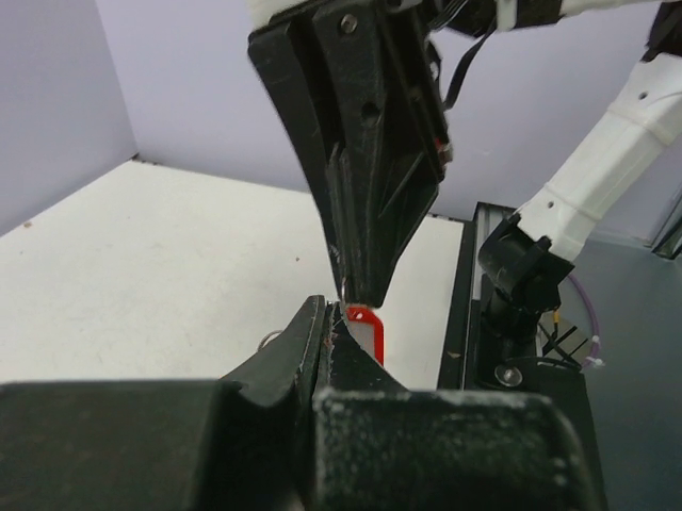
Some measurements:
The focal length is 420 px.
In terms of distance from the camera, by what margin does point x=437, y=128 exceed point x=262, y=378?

123 millimetres

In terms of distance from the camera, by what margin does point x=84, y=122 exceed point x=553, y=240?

375 millimetres

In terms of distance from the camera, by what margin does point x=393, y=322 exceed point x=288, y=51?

375 millimetres

